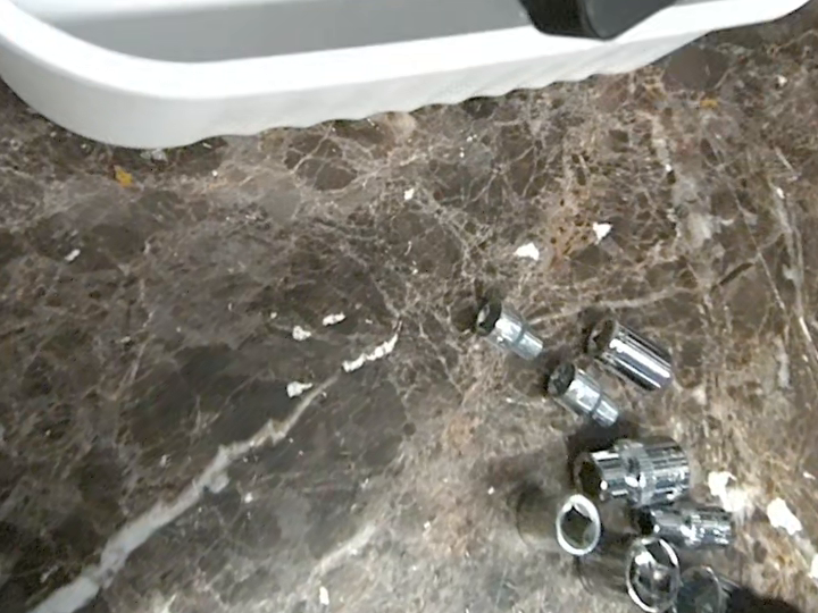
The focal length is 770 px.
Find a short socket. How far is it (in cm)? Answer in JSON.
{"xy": [620, 349], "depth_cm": 22.3}
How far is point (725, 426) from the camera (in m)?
0.24
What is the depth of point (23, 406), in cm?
16.9
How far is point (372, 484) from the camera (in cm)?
19.3
